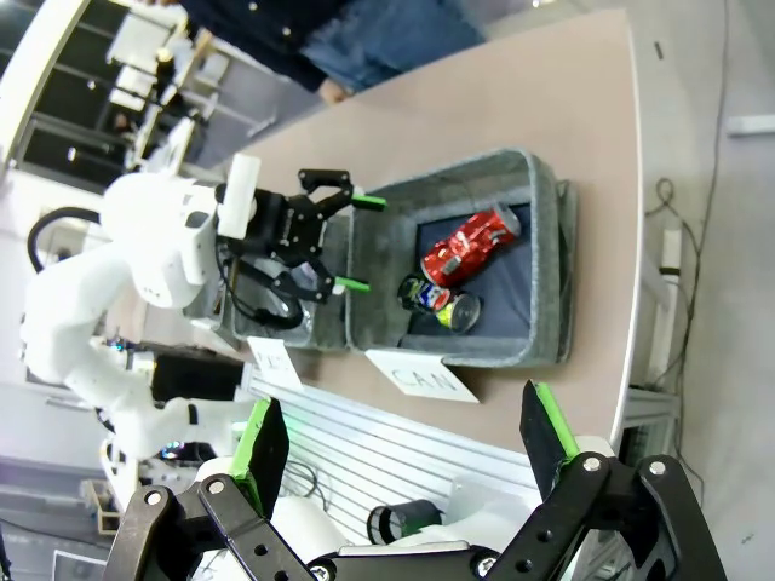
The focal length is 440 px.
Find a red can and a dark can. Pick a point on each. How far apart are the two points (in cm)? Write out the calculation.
Red can: at (458, 257), depth ≈ 54.1 cm
Dark can: at (455, 309), depth ≈ 53.7 cm
Offset across the image ≈ 6.5 cm
Depth offset = 54.1 − 53.7 = 0.4 cm
Straight-line distance = √(offset across the image² + depth offset²) = √(6.5² + 0.4²) = 6.5 cm
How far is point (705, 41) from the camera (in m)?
1.014
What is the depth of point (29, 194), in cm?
342.9
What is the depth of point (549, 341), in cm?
42.3
